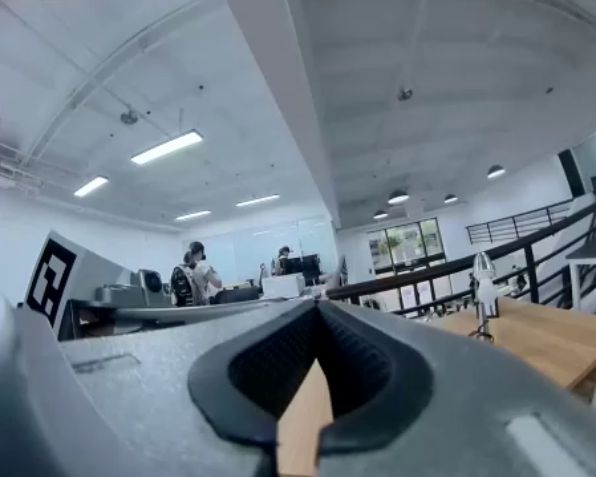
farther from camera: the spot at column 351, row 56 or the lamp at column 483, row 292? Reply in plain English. Farther: the spot at column 351, row 56
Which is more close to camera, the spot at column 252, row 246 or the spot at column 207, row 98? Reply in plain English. The spot at column 207, row 98 sits closer.
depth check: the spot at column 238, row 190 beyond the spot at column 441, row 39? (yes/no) Yes
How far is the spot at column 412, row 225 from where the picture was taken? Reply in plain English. I'd estimate 7.02 meters.
